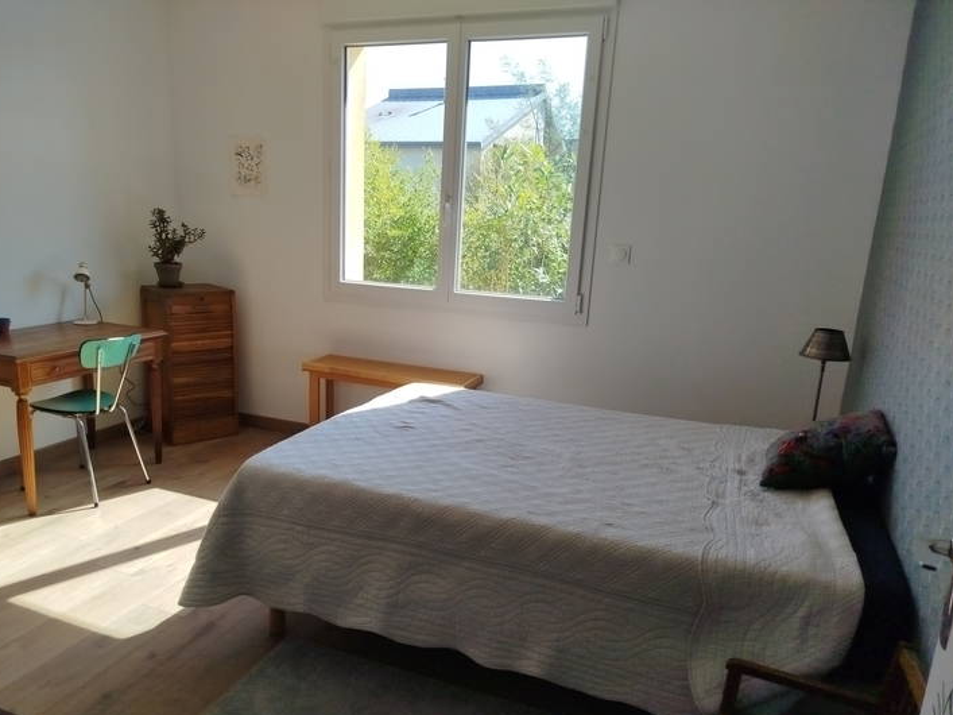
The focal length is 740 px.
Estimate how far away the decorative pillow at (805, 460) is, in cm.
271.2
